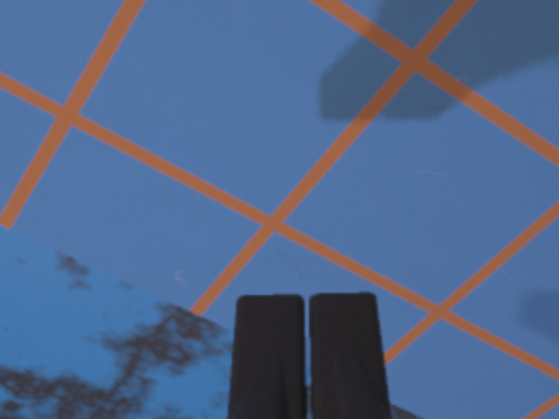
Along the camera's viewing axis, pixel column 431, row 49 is 13 cm out.
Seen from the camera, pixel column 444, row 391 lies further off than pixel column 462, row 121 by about 5 cm.
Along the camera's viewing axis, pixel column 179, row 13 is 13 cm out.
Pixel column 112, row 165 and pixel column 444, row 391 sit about 10 cm from each other.
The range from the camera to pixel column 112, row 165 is 15 cm.
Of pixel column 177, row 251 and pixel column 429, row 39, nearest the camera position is pixel column 429, row 39.
